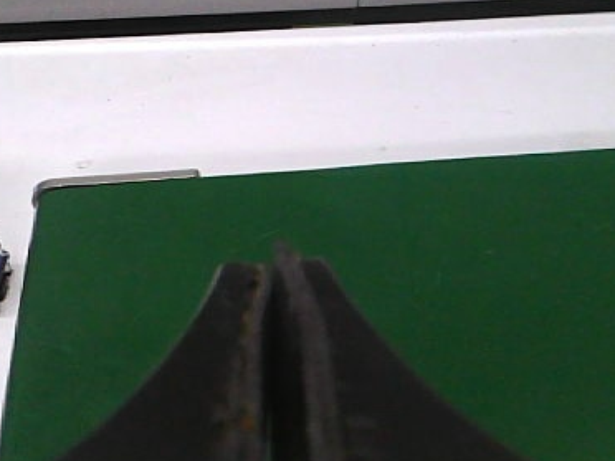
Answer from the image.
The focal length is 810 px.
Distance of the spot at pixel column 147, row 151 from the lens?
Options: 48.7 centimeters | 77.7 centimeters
48.7 centimeters
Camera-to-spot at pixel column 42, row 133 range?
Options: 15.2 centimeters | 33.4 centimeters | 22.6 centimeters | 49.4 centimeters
49.4 centimeters
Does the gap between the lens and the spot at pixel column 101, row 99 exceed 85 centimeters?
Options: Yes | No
No
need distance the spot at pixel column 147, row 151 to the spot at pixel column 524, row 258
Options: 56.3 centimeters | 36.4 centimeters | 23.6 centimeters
23.6 centimeters
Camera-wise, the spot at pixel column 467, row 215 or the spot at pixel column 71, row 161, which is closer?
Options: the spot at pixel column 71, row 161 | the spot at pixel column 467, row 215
the spot at pixel column 467, row 215
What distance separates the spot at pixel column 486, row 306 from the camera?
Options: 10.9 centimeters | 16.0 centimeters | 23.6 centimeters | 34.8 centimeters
34.8 centimeters
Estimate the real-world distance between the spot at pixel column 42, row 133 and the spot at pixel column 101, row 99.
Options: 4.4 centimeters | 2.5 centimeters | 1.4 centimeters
4.4 centimeters
